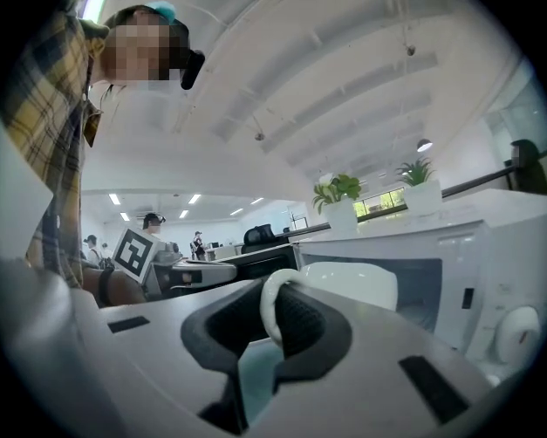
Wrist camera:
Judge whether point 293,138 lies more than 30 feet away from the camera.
no

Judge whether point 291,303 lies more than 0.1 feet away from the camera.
yes

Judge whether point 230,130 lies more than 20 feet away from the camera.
no

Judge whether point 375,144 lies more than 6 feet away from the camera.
yes

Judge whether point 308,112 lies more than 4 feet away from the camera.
yes

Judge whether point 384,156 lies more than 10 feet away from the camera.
yes

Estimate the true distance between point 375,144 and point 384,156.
2.9 feet

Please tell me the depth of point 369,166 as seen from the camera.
14.7 feet

